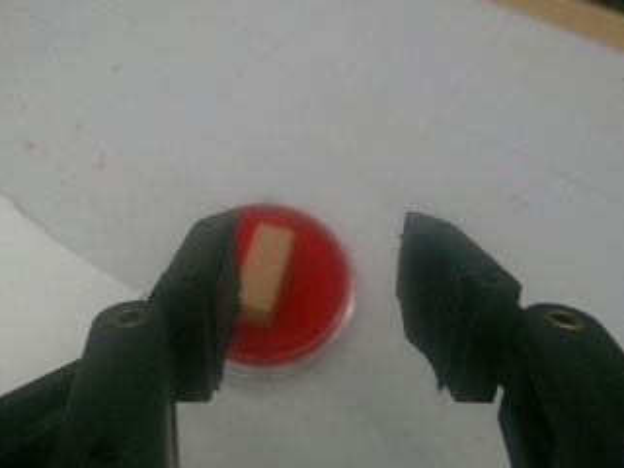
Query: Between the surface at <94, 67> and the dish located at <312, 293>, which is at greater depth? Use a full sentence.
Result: Ranking the surface at <94, 67> and the dish located at <312, 293> by depth, the farther comes out as the surface at <94, 67>.
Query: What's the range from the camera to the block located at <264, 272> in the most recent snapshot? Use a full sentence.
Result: The estimated depth of the block located at <264, 272> in the most recent snapshot from the camera is 16.5cm.
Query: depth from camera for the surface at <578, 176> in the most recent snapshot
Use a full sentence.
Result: The depth at the surface at <578, 176> in the most recent snapshot is 25.4cm.
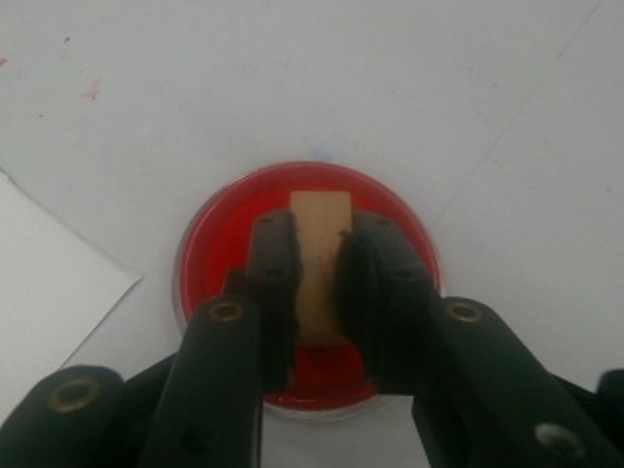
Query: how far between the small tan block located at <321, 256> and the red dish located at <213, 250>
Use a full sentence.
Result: Going straight from the small tan block located at <321, 256> to the red dish located at <213, 250> covers 4.3cm.
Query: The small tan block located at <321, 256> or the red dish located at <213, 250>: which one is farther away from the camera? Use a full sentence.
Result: From the camera's viewpoint, the farther of the small tan block located at <321, 256> and the red dish located at <213, 250> is the red dish.
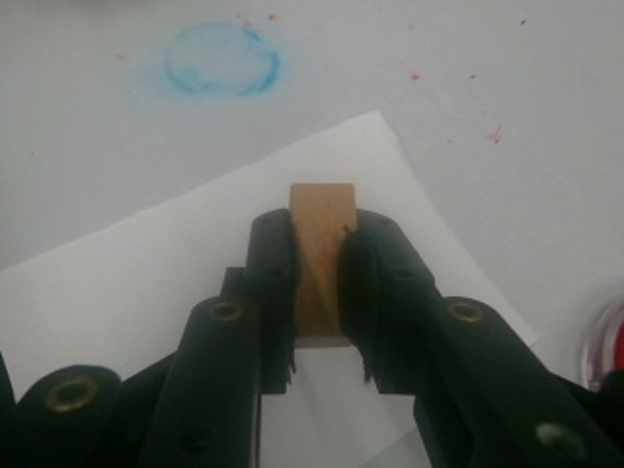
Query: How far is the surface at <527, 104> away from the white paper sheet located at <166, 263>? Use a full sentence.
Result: In the real scene, the surface at <527, 104> and the white paper sheet located at <166, 263> are separated by 16.8cm, point to point.
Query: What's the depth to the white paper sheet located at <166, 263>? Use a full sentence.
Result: The camera sees the white paper sheet located at <166, 263> at a depth of 13.7cm.
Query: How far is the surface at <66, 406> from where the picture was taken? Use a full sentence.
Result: Seen from the camera, the surface at <66, 406> lies at a depth of 5.4cm.
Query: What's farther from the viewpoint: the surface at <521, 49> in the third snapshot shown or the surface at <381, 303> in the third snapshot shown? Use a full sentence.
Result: Of the two, the surface at <521, 49> in the third snapshot shown and the surface at <381, 303> in the third snapshot shown, the farther is the surface at <521, 49> in the third snapshot shown.
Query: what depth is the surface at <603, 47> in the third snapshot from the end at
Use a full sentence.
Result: From where the picture was taken, the surface at <603, 47> in the third snapshot from the end is about 32.4cm away.
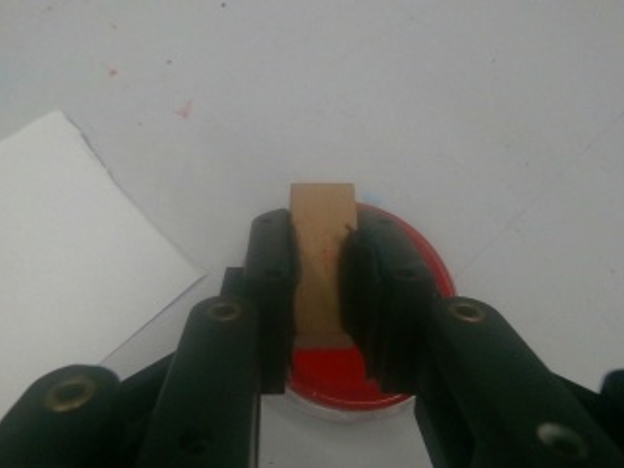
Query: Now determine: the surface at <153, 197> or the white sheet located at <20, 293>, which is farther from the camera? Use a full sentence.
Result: In terms of distance to the camera, between the surface at <153, 197> and the white sheet located at <20, 293> the larger belongs to the surface at <153, 197>.
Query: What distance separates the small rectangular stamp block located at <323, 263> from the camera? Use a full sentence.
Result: In this image, the depth of the small rectangular stamp block located at <323, 263> is roughly 9.8cm.
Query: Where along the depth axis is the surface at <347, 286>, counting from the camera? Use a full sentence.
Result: The camera's distance to the surface at <347, 286> comes out to 9.5cm.
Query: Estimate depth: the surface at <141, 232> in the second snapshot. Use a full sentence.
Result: The surface at <141, 232> in the second snapshot lies at roughly 14.0cm from the camera.
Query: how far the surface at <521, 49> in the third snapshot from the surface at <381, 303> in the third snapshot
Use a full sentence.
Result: The Euclidean distance from the surface at <521, 49> in the third snapshot to the surface at <381, 303> in the third snapshot measures 18.6cm.
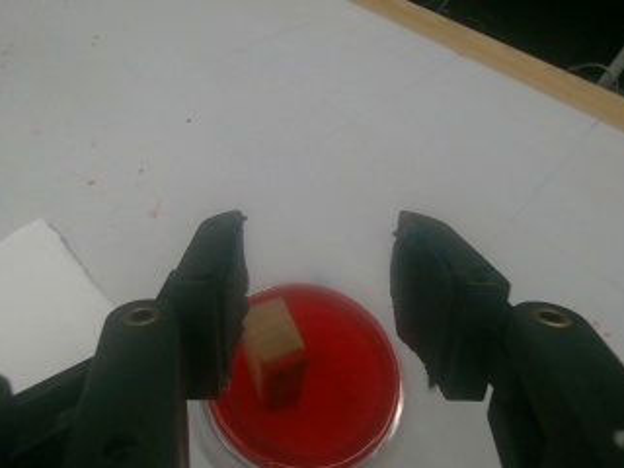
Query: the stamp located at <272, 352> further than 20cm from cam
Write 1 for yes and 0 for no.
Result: 0
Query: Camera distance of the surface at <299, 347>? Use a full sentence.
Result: The surface at <299, 347> is at a depth of 13.3cm.
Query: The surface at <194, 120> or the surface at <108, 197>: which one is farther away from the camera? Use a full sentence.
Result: Depth comparison of the surface at <194, 120> and the surface at <108, 197>: the farther is the surface at <194, 120>.
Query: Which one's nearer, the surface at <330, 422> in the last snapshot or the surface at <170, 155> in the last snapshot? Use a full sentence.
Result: Between the surface at <330, 422> in the last snapshot and the surface at <170, 155> in the last snapshot, the one closer to the camera is the surface at <330, 422> in the last snapshot.
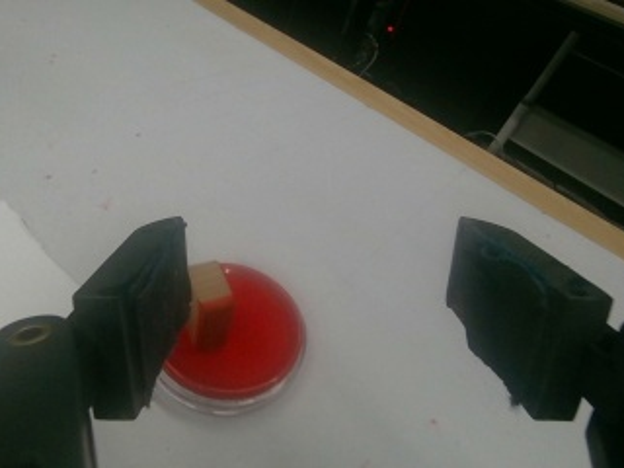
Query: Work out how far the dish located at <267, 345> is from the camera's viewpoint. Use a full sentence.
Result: The camera's distance to the dish located at <267, 345> comes out to 20.5cm.
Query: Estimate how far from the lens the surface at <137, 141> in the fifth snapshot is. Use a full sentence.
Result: Relative to the camera, the surface at <137, 141> in the fifth snapshot sits at a depth of 25.5cm.
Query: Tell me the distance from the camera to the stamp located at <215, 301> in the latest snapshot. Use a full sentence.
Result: Along the camera's viewing axis, the stamp located at <215, 301> in the latest snapshot is 17.4cm out.
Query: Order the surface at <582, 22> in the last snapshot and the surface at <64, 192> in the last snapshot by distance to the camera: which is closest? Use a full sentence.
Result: Between the surface at <64, 192> in the last snapshot and the surface at <582, 22> in the last snapshot, the nearer to the camera turns out to be the surface at <64, 192> in the last snapshot.
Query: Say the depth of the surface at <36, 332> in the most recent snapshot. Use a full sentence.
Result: The distance between the lens and the surface at <36, 332> in the most recent snapshot is 6.3cm.
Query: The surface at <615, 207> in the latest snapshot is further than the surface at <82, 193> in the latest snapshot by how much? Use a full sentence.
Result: The depth offset of the surface at <615, 207> in the latest snapshot relative to the surface at <82, 193> in the latest snapshot is 120.1cm.
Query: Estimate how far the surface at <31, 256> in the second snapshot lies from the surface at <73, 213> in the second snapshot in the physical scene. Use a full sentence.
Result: In the real scene, the surface at <73, 213> in the second snapshot and the surface at <31, 256> in the second snapshot are separated by 1.9cm, point to point.
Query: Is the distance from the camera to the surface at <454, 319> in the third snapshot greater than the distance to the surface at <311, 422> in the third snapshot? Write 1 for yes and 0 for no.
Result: 0
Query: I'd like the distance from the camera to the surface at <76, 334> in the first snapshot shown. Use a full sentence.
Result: As far as I can tell, the surface at <76, 334> in the first snapshot shown is 17.5cm from the camera.
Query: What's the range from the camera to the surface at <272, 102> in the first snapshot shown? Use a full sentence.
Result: From where the picture was taken, the surface at <272, 102> in the first snapshot shown is about 26.1cm away.
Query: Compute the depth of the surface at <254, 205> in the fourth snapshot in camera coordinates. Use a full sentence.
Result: The distance from the camera to the surface at <254, 205> in the fourth snapshot is 17.8cm.
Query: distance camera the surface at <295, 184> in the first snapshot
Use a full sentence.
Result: Measured from the camera, the surface at <295, 184> in the first snapshot is 23.0cm away.
